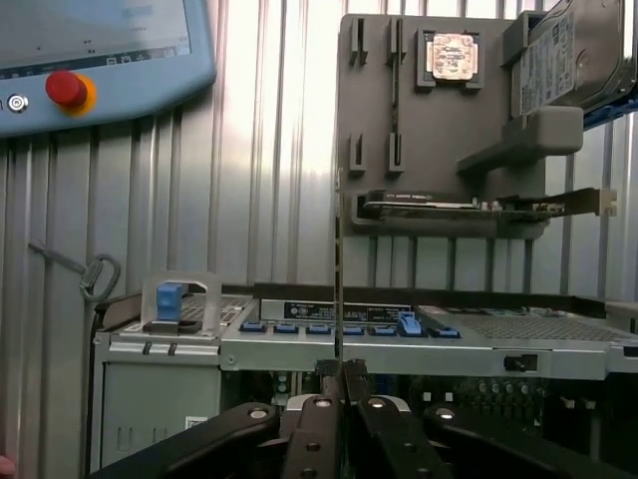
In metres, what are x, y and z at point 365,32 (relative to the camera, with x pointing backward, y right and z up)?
(-0.371, 0.045, 0.201)

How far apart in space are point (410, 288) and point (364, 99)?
0.19 m

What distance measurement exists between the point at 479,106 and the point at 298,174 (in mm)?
191

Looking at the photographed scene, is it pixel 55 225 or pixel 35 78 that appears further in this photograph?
pixel 55 225

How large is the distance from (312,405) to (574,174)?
1.336ft

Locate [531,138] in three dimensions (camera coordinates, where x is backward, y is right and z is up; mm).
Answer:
(-258, 142, 70)

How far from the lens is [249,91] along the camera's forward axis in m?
0.39

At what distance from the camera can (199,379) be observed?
0.22m

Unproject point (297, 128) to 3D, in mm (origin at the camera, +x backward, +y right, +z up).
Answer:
(-386, -20, 114)

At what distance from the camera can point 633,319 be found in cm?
31.4

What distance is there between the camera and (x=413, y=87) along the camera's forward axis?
1.255 ft

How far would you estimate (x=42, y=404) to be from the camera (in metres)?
0.38

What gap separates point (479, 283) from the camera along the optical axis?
392 mm

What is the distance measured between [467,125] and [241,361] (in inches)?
12.22

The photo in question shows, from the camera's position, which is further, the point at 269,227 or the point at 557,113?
the point at 269,227

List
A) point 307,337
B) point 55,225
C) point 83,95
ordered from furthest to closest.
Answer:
point 55,225, point 83,95, point 307,337

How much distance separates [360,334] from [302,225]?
168mm

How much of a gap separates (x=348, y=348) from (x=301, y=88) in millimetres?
271

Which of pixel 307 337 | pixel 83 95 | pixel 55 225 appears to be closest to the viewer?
pixel 307 337

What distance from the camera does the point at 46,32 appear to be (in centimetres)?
34.8

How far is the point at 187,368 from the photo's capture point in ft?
0.73

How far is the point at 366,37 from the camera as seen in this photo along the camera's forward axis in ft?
1.21

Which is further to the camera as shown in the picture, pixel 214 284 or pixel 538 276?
pixel 538 276
